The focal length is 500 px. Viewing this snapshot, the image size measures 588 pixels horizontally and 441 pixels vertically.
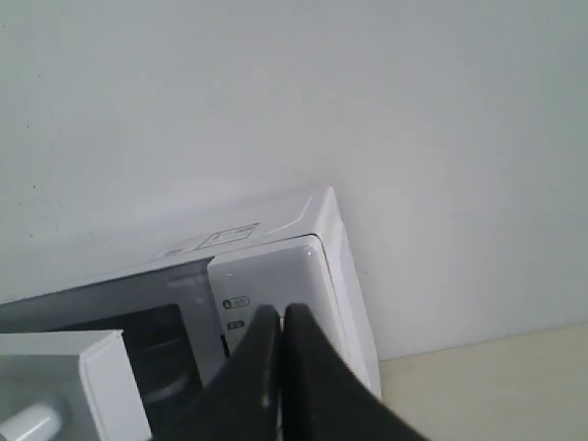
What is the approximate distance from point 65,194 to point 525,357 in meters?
0.628

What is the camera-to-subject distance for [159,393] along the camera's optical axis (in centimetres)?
47.9

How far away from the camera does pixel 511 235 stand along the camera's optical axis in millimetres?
626

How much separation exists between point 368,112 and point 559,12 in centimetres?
23.1

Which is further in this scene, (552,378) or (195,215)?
(195,215)

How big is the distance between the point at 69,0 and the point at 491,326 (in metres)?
0.676

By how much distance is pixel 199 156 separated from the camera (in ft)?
2.123

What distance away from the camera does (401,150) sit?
2.017 ft

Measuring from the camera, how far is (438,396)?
1.893 ft

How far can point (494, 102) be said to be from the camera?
1.933 ft

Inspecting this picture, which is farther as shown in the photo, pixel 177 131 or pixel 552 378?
pixel 177 131

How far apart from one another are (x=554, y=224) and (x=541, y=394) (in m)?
0.202

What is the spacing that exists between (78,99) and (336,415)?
66.8cm

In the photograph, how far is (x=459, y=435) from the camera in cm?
50.7

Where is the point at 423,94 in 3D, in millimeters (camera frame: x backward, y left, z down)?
(-595, -154, -150)

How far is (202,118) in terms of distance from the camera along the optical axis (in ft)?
2.078

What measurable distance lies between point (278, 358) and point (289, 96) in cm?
55.1

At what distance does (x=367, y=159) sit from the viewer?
622 mm

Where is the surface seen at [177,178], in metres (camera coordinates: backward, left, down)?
(-0.658, 0.154, -0.055)

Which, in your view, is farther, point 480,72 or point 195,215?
point 195,215

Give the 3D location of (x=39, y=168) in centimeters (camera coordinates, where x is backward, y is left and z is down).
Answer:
(-68.0, 34.8, -7.1)
